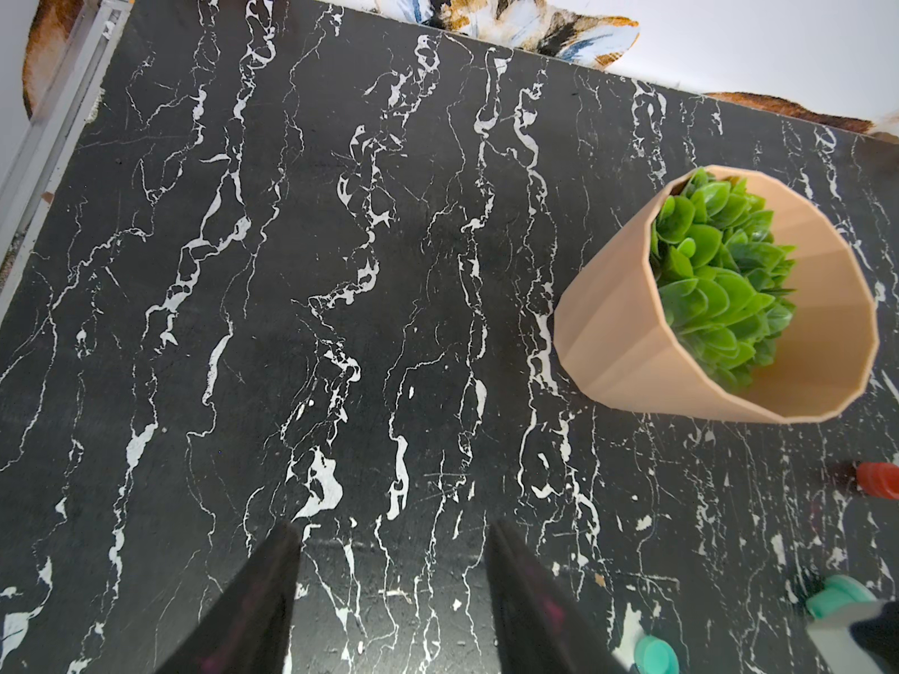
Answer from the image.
- To put the green plant @ (720, 265) dead centre, is aiming the camera a bit more to the right the correct fix?
- yes
- If the robot was trying to centre the potted plant @ (653, 340), did its aim overshoot to the left?
- yes
